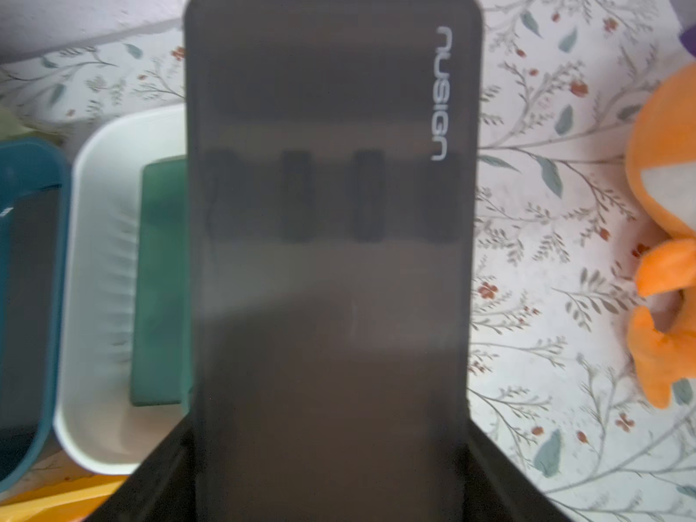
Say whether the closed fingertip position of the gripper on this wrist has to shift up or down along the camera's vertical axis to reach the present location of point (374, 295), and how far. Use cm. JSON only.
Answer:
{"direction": "up", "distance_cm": 4.1}

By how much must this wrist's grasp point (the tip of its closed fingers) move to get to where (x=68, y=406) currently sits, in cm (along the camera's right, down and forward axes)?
(-18.5, 4.4, 9.2)

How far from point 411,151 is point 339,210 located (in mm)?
21

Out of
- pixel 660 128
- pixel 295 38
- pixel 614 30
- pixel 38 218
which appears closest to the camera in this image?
pixel 295 38

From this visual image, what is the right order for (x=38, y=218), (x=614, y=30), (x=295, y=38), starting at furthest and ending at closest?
(x=614, y=30) > (x=38, y=218) > (x=295, y=38)

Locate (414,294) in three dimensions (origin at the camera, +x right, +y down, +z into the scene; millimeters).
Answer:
(16, 8, 73)

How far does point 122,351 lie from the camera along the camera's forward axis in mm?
234

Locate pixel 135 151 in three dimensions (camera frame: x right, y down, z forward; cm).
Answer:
(-18.9, -9.1, 24.4)

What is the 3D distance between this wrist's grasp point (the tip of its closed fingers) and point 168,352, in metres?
0.192

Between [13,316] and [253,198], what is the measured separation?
12.50 inches

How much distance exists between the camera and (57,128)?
30.0cm

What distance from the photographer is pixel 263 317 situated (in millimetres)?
71

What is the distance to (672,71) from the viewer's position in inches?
11.37

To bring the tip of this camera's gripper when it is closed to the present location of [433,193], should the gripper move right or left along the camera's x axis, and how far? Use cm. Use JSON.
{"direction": "right", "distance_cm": 2.7}

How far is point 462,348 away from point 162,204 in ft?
0.882

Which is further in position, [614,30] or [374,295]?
[614,30]

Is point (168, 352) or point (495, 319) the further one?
point (495, 319)

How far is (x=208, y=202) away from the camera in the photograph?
2.70 inches

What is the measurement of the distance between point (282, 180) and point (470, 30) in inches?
2.19

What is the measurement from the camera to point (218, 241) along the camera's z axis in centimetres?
6.9

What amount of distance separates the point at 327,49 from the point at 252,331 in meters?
0.065

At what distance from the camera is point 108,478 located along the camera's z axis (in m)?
0.189

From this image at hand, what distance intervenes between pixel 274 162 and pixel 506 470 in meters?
0.087

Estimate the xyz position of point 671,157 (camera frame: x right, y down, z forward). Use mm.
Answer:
(216, -65, 212)

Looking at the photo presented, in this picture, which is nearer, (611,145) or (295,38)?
(295,38)

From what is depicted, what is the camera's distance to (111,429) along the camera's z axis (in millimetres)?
201

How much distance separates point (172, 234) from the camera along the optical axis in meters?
0.245
